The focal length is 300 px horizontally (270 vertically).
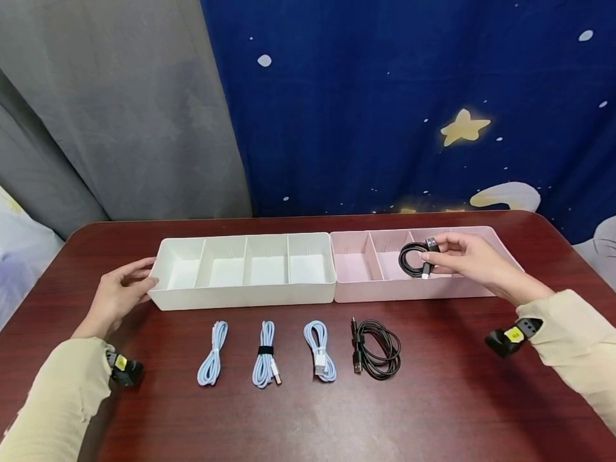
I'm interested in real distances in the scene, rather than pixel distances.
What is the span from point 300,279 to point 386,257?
0.544 ft

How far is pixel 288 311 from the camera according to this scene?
0.491 m

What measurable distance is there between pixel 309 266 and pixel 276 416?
26.1 cm

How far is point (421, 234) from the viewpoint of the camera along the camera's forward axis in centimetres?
53.5

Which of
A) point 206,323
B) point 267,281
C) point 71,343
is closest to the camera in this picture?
point 71,343

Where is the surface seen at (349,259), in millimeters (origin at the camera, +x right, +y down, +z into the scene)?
(78, 59, 569)

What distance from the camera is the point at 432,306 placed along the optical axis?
1.641 feet

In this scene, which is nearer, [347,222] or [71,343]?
[71,343]

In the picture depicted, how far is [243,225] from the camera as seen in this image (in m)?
0.645

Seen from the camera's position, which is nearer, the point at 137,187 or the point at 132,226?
the point at 137,187

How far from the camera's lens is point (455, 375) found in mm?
419

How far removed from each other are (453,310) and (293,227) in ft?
1.094

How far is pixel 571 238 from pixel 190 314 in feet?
2.383

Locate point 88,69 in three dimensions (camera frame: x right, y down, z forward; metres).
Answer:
(-0.309, -0.252, 0.420)

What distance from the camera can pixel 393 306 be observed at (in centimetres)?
50.3

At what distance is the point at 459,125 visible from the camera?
1.674 feet

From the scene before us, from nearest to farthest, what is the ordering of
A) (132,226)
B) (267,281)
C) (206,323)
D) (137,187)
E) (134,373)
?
1. (134,373)
2. (206,323)
3. (267,281)
4. (137,187)
5. (132,226)

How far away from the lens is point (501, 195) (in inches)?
24.86

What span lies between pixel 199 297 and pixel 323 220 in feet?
1.032

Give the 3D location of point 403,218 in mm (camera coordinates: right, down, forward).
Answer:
(207, -30, 661)

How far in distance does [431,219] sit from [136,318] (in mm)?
599

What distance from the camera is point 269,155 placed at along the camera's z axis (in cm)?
52.6

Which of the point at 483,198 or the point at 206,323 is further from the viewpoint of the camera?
the point at 483,198
